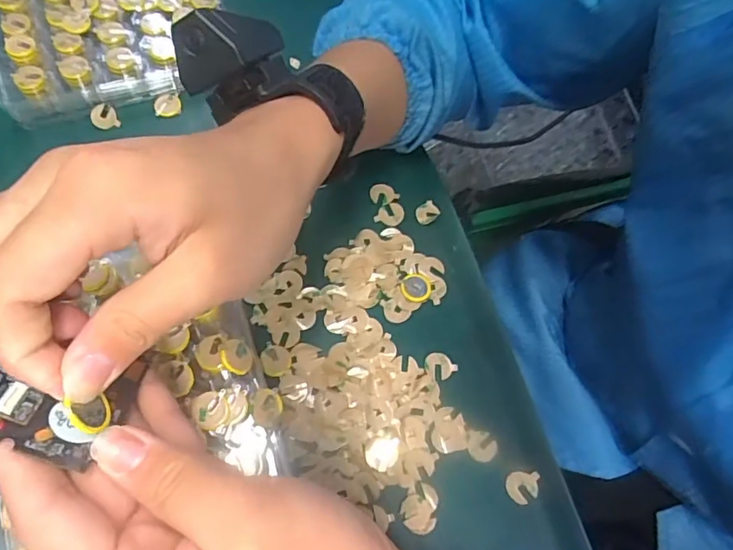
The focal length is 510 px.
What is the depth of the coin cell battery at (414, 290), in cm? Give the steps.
Opposite edges: (400, 288), (433, 288)
Actual span ≈ 2.2 cm
Apparent span = 433 − 400 = 33 px
Depth = focal length × actual span ÷ apparent span = 510 × 2.2 ÷ 33 = 34.0 cm
